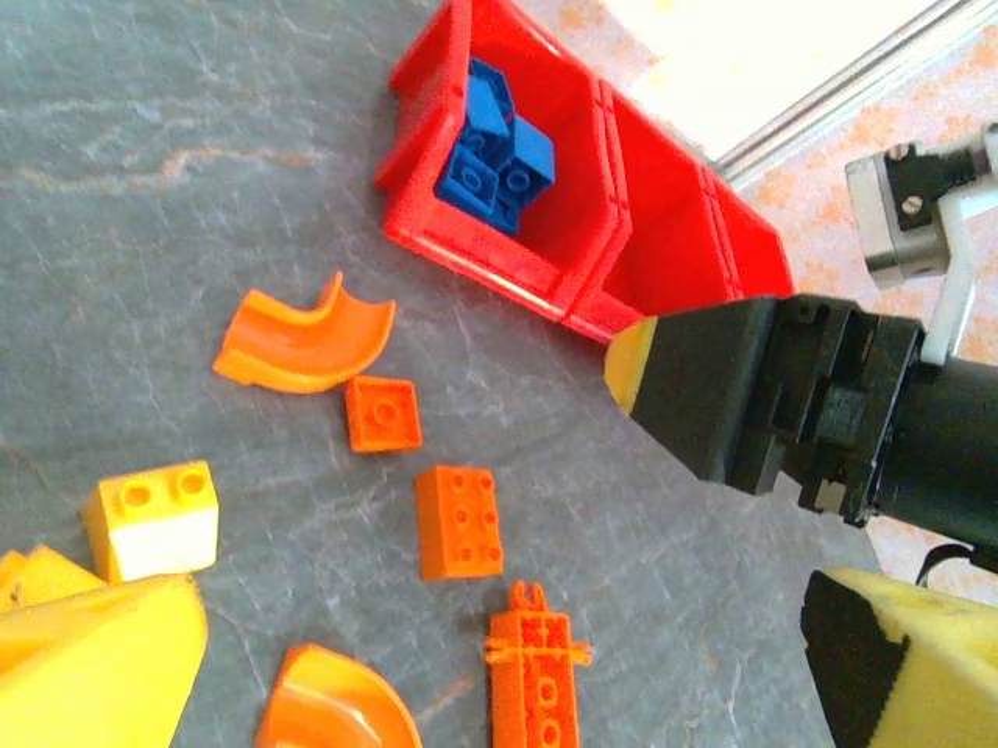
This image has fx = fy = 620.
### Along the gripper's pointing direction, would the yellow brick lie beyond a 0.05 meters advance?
yes

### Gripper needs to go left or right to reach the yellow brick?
The side of the gripper that the yellow brick is on is the left.

